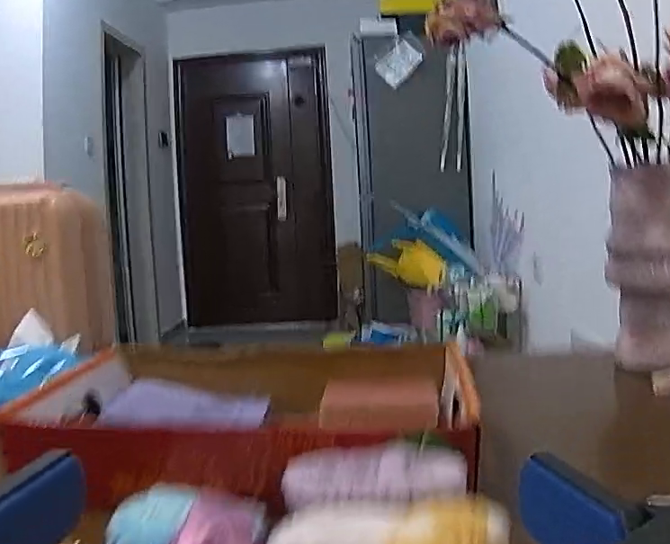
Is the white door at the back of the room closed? It's closed, but it's dark brown, not white.
So how far is the surface at column 519, row 234 from the red box seen at column 240, row 448 (feet)? Number only. 6.7
What distance is the red box seen at column 240, row 448 from the camera at (feet)? Number only. 1.3
Camera-to-surface at column 474, row 49 range (feet)? Number only. 9.5
Could you check which is nearer to the camera, the surface at column 460, row 69 or the surface at column 602, row 311? surface at column 602, row 311
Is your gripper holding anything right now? No, the blue-tipped jaws are apart and nothing is gripped between them.
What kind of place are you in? I'm indoors in what looks like a home, with a table in front of me and an entrance area beyond it.
